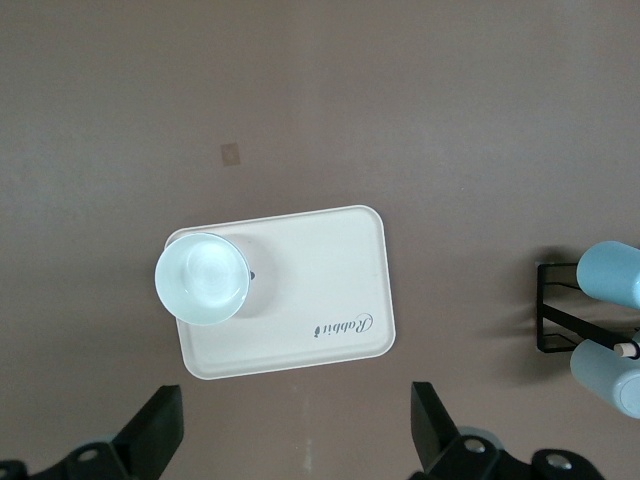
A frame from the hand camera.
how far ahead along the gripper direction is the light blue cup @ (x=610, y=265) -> I'd say 0.275 meters.
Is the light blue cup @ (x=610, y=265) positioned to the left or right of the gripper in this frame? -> Should be right.
